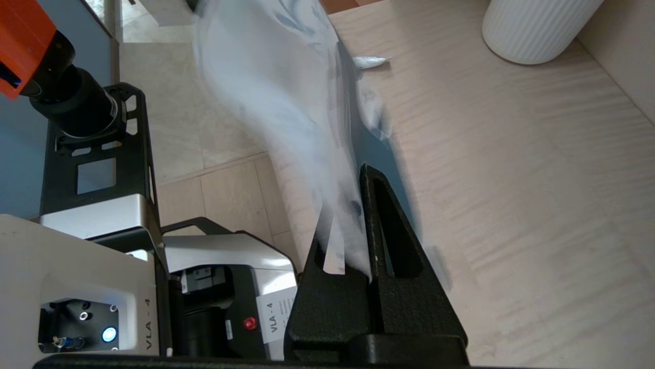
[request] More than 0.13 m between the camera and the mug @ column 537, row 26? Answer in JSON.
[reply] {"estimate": true}
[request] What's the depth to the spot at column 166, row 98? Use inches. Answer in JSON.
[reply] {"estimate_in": 55.0}
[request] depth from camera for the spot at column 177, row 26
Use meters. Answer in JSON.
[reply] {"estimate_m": 1.583}
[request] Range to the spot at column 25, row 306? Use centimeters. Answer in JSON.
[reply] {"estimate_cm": 24.0}
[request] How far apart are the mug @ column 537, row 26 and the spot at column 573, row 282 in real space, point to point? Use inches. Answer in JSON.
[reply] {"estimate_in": 9.1}
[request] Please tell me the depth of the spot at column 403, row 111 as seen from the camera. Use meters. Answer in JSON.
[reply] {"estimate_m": 0.336}
